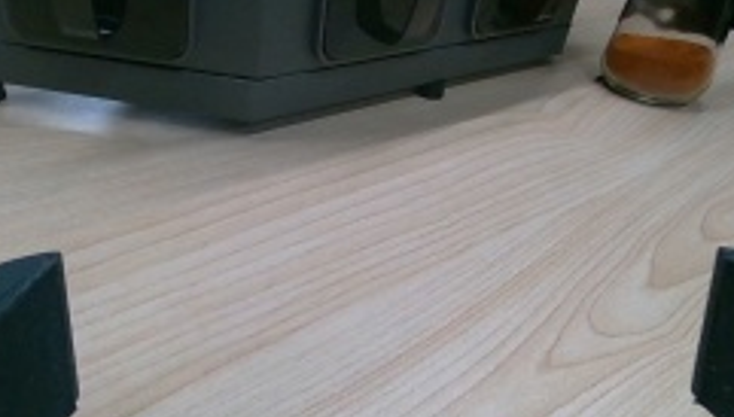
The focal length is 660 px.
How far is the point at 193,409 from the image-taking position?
178 mm

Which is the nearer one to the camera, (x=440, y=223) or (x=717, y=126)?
(x=440, y=223)

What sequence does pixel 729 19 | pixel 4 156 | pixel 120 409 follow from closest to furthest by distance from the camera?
pixel 120 409 → pixel 4 156 → pixel 729 19

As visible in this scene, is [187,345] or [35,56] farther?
[35,56]

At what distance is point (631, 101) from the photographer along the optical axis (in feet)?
1.571

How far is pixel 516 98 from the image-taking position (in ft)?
1.477

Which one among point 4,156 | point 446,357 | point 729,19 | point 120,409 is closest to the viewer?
point 120,409

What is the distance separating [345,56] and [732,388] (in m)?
0.281

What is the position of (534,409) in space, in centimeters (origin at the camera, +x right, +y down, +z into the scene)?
(5.0, 6.0, 20.0)

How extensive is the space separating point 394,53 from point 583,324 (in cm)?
19.6

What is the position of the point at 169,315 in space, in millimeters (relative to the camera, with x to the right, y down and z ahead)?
(-64, 34, 208)

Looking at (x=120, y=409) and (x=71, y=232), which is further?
(x=71, y=232)

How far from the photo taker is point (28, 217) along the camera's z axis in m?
0.242

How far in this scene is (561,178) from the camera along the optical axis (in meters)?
0.350

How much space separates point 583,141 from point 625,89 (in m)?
0.098

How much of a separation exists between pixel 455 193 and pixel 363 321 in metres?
0.112

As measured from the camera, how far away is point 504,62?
446 millimetres

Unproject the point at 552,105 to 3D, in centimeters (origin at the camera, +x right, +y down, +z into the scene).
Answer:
(12.1, -6.8, 45.1)

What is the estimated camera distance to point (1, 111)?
12.55 inches

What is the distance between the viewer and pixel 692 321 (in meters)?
0.253

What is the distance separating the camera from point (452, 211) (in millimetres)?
300

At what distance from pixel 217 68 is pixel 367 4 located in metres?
0.083

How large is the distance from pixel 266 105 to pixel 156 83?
0.180ft
